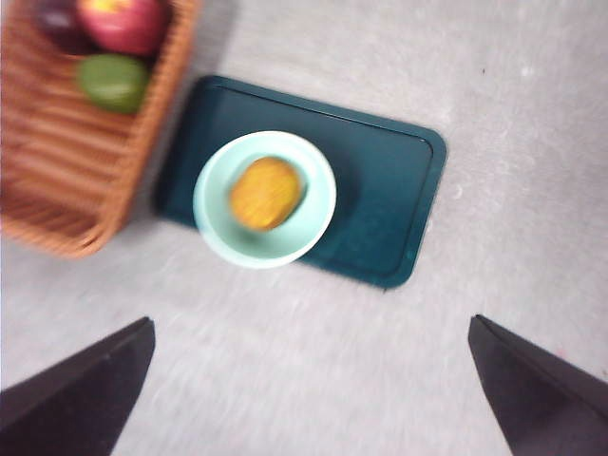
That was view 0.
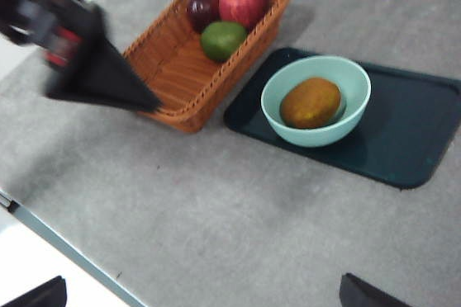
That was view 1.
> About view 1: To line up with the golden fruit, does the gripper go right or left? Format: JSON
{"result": "right"}
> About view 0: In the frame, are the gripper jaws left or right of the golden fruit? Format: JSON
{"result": "right"}
